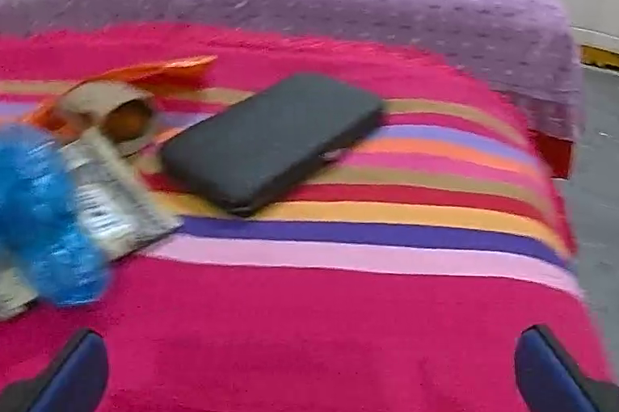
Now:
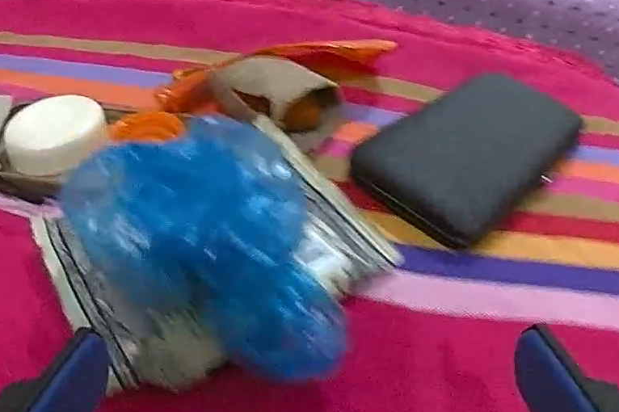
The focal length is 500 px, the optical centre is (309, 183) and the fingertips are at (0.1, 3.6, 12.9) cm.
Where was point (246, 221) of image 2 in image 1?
[33, 195]
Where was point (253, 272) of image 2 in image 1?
[41, 231]
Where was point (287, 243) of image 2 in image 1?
[68, 211]
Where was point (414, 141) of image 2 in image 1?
[211, 135]
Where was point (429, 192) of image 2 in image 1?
[215, 174]
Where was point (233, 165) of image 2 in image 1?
[25, 156]
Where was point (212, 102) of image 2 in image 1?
[61, 122]
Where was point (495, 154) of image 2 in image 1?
[283, 138]
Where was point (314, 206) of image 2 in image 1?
[114, 190]
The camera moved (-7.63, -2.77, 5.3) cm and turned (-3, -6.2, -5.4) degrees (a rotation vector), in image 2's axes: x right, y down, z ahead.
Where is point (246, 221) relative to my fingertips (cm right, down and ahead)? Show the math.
In image 1: (33, 195)
Lens distortion: too large to triangulate
Depth ~ 14.5 cm
Right of the camera = (x - centre x) * depth / focal length = (246 - 309) * 14.5 / 500 = -1.8 cm
Down from the camera = (y - centre y) * depth / focal length = (221 - 183) * 14.5 / 500 = 1.1 cm
Offset = (right, down, depth) - fingertips = (-1.8, 1.1, 14.5) - (0.1, 3.6, 12.9) = (-1.9, -2.5, 1.6) cm
Between the fingers? no
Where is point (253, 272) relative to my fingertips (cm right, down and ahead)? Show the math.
In image 1: (41, 231)
Lens distortion: too large to triangulate
Depth ~ 14.6 cm
Right of the camera = (x - centre x) * depth / focal length = (253 - 309) * 14.6 / 500 = -1.6 cm
Down from the camera = (y - centre y) * depth / focal length = (272 - 183) * 14.6 / 500 = 2.6 cm
Offset = (right, down, depth) - fingertips = (-1.6, 2.6, 14.6) - (0.1, 3.6, 12.9) = (-1.7, -1.0, 1.7) cm
Between the fingers? no
